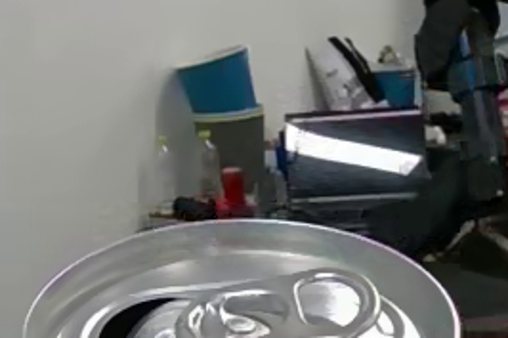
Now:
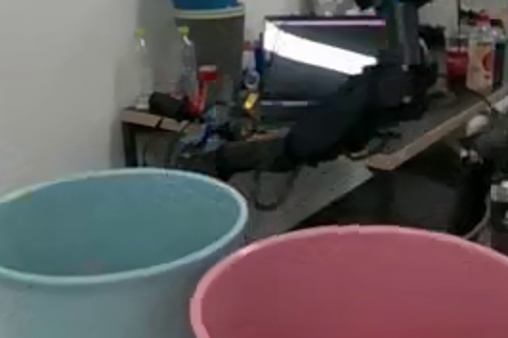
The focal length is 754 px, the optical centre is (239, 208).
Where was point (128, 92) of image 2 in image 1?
[151, 199]
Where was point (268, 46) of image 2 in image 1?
[290, 145]
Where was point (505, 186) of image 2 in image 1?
out of view
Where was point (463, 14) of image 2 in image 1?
hidden
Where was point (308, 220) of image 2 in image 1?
hidden
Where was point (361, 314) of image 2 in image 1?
out of view
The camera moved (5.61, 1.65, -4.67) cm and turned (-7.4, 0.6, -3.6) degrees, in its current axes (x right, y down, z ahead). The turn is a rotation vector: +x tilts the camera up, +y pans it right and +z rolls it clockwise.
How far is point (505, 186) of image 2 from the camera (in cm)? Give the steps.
Match in image 1: out of view, so can't triangulate
Estimated depth ≈ 74.2 cm
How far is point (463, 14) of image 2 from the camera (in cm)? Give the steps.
Match in image 1: hidden, so can't triangulate
Estimated depth ≈ 269.5 cm
